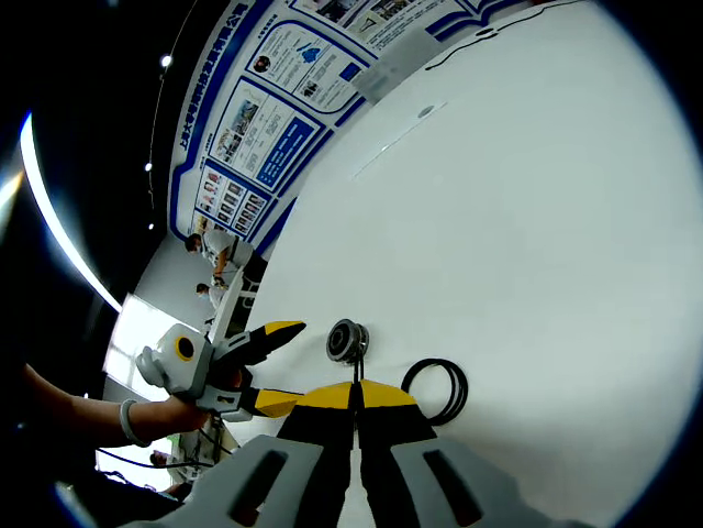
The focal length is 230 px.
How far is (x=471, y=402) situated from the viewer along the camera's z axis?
4.26 inches

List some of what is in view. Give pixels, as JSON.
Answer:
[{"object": "rings", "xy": [458, 386]}]

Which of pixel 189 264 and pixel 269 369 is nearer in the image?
pixel 269 369

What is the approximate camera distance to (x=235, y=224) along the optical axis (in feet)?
10.811

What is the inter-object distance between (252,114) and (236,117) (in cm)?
19.9

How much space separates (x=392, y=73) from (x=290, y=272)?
88.7 cm

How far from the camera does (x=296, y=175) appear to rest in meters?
2.489

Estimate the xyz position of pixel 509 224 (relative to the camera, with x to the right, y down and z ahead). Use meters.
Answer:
(0.112, -0.034, 0.141)

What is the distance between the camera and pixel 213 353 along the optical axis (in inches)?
9.27

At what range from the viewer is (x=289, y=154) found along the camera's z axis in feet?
7.365

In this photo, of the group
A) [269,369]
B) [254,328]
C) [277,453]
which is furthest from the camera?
[254,328]

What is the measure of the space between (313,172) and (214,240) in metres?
1.683

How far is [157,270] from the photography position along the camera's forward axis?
10.961 ft

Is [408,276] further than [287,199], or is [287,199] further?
[287,199]

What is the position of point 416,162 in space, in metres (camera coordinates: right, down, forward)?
(0.085, -0.153, 0.293)

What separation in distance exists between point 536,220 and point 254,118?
8.538ft

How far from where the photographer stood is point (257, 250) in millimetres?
3770

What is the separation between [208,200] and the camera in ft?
9.417
